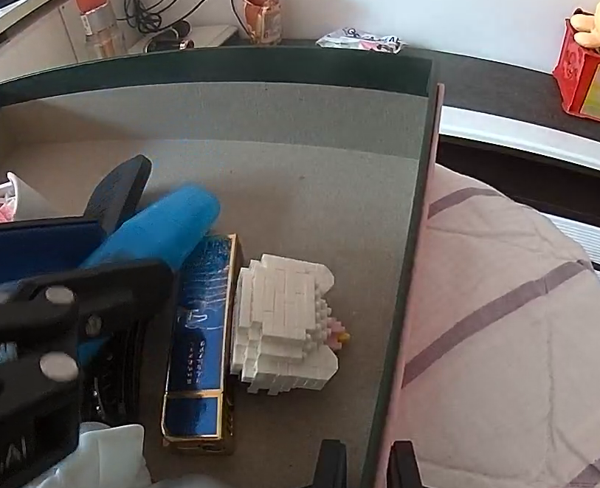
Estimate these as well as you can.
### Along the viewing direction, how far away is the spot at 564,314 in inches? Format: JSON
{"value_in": 6.0}

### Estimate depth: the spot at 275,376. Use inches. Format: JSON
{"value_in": 4.9}

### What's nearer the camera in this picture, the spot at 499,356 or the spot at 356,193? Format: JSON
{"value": "spot at 499,356"}

